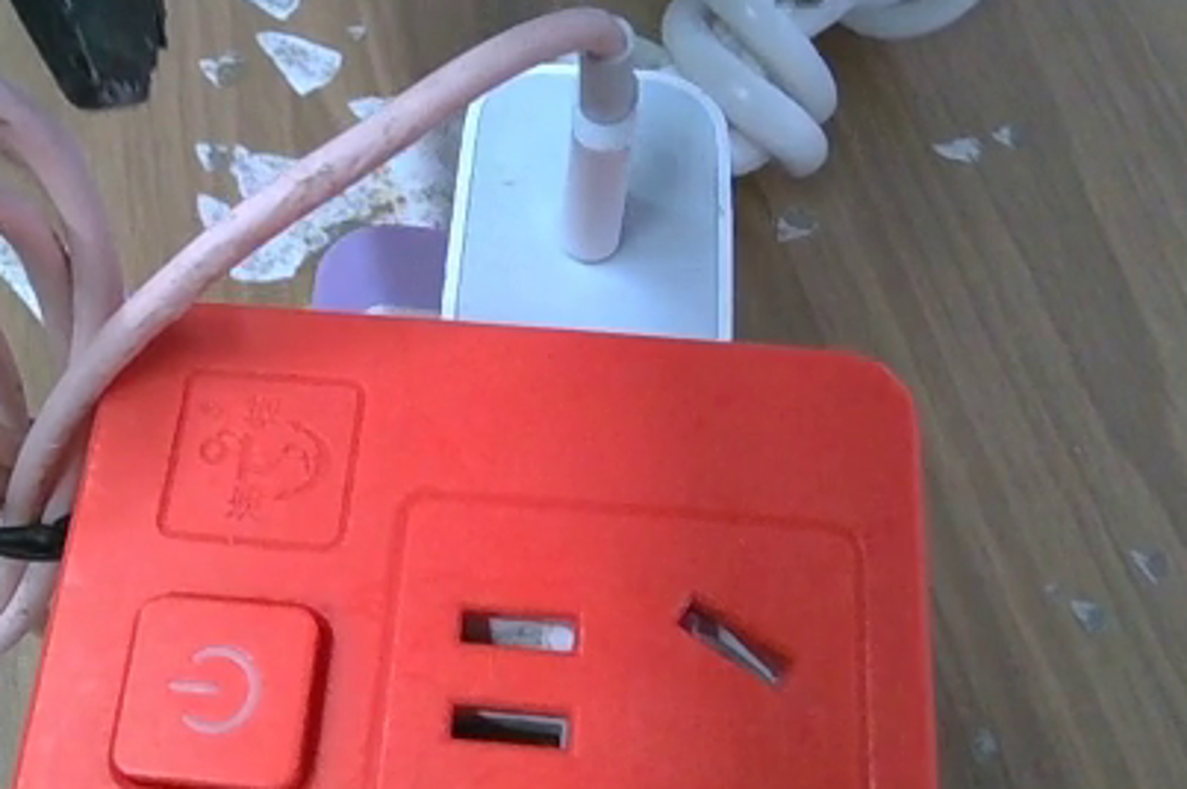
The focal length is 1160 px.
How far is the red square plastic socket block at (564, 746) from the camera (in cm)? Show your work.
Real size ≈ 5.7 cm
Endpoints: (25, 746), (932, 746)
Size in pixels = 932 − 25 = 907 px
Depth = focal length × real size / size in pixels = 1160 × 5.7 / 907 = 7.3 cm
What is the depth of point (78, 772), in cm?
7.2
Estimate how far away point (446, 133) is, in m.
0.21
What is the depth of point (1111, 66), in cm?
22.8
